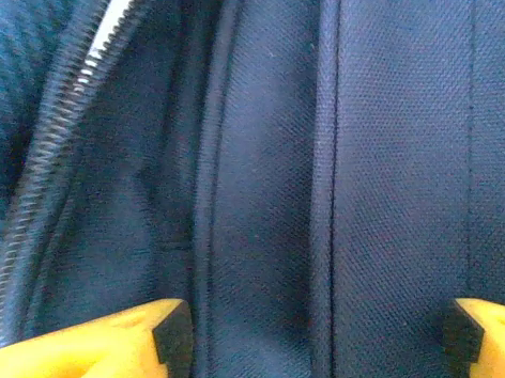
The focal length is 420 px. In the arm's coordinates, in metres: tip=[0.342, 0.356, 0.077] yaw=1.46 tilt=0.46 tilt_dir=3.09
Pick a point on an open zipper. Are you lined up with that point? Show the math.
Open zipper: at (61, 137)
Going straight down, the gripper lands at: (319, 320)
Gap right in the picture ≈ -0.052 m
Gap up in the picture ≈ 0.041 m
Picture right, in the arm's axes = (cos(yaw), sin(yaw)) = (cos(1.46), sin(1.46)) = (0.111, 0.994)
Picture up, in the arm's axes = (-sin(yaw), cos(yaw)) = (-0.994, 0.111)
Move = gap right · picture right + gap up · picture up = -0.052 · (0.111, 0.994) + 0.041 · (-0.994, 0.111) = (-0.047, -0.047) m
Target = tip + move = (0.342, 0.356) + (-0.047, -0.047) = (0.295, 0.309) m
Distance to move = √((-0.047)² + (-0.047)²) = 0.066 m
Lined up (within 0.02 m)? 0.066 ≥ 0.02, so no
